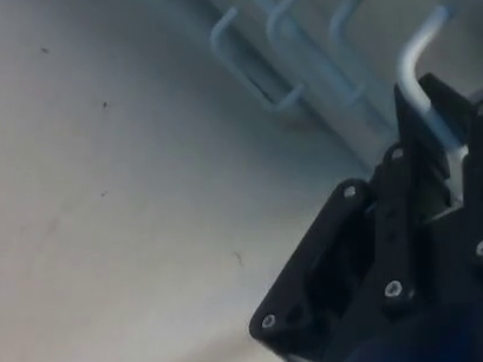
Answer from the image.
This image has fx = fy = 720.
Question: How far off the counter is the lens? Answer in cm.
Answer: 48.6

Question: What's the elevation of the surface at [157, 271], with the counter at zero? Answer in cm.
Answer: 0.0

